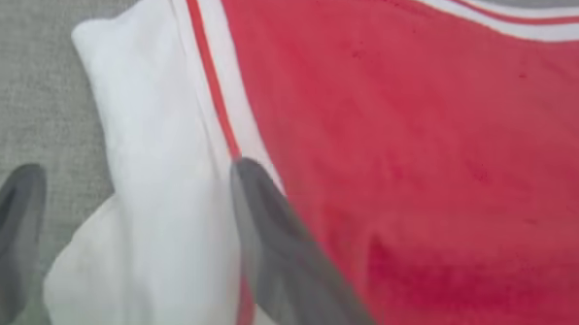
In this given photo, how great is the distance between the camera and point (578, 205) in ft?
0.608

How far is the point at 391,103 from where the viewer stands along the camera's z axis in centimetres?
17.9

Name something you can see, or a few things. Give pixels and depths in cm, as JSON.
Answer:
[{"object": "garment", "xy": [513, 195], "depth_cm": 17.8}]

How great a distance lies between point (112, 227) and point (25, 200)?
0.145 feet

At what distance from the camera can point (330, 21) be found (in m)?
0.187

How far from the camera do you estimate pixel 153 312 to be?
117 mm

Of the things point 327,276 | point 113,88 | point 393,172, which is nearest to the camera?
point 327,276

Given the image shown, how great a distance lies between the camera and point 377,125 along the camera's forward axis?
0.563ft

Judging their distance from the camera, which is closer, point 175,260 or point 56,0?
point 175,260

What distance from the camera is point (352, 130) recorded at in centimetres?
16.6

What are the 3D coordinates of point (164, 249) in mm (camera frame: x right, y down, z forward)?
(-33, 24, 125)

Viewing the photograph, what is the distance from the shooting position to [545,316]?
163 millimetres

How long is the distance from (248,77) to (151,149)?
0.043 meters

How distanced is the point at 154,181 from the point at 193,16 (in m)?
0.065

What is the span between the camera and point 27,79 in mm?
140

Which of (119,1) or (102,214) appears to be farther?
(119,1)

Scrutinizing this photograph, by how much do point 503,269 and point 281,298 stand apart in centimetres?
10.1

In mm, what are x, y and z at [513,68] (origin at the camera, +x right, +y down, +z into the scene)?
(85, -37, 212)
